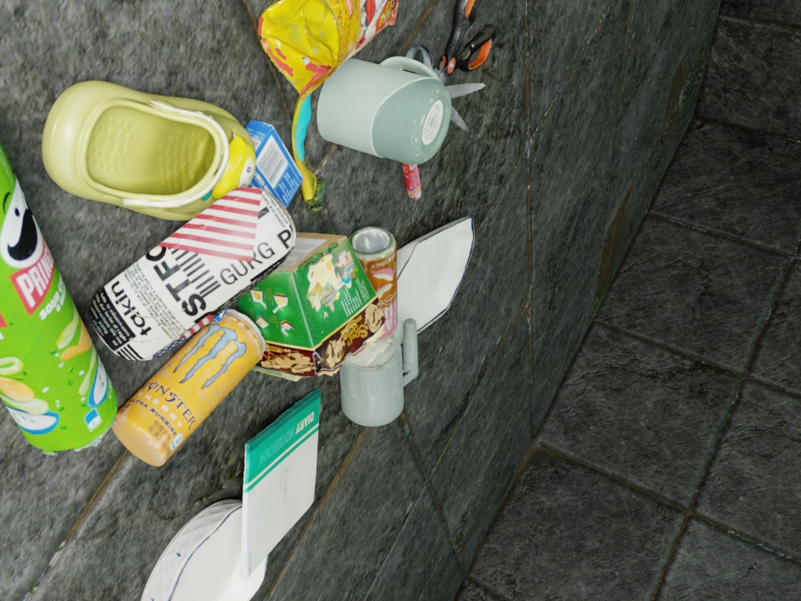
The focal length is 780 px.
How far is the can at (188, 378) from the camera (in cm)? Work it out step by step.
Edges: (128, 450), (254, 323)
True size across the line of sight ≈ 15.5 cm
Size in pixels = √((254 - 128)² + (450 - 323)²) = 179 px
Distance from the camera = focal length · true size / size in pixels = 780 · 15.5 / 179 = 67.5 cm
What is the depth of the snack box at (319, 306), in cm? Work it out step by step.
Edges: (310, 233), (310, 376)
True size across the line of sight ≈ 13.5 cm
Size in pixels = 376 - 233 = 143 px
Distance from the camera = focal length · true size / size in pixels = 780 · 13.5 / 143 = 73.6 cm
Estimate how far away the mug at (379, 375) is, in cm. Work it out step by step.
Edges: (413, 319), (351, 421)
True size across the line of sight ≈ 15.3 cm
Size in pixels = √((413 - 351)² + (421 - 319)²) = 119 px
Distance from the camera = focal length · true size / size in pixels = 780 · 15.3 / 119 = 100.3 cm
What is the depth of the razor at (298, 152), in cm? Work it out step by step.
Edges: (298, 97), (316, 211)
True size across the line of sight ≈ 10.6 cm
Size in pixels = √((316 - 298)² + (211 - 97)²) = 115 px
Distance from the camera = focal length · true size / size in pixels = 780 · 10.6 / 115 = 71.9 cm
